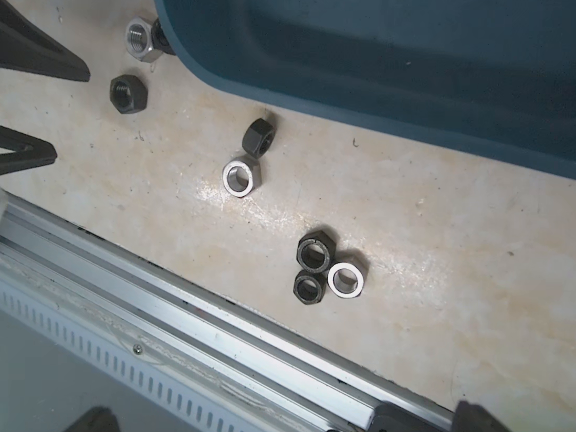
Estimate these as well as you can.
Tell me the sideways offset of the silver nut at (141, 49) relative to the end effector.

10.6 cm left.

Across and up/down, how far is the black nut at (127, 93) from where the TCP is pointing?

12.2 cm left, then 4.4 cm up.

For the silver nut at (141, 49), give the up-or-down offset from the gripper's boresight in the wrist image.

7.2 cm up.

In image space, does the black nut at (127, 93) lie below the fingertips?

No.

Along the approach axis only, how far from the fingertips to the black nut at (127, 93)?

20.9 cm.

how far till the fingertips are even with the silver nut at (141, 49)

20.9 cm.

